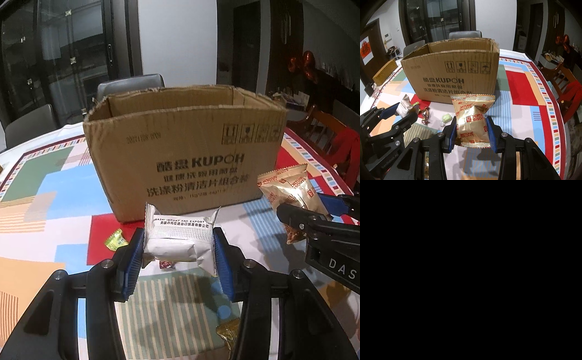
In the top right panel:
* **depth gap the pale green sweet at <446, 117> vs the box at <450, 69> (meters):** 0.056
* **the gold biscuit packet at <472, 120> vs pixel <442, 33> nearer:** gold biscuit packet at <472, 120>
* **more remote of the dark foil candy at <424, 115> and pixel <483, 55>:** dark foil candy at <424, 115>
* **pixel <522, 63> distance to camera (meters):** 0.402
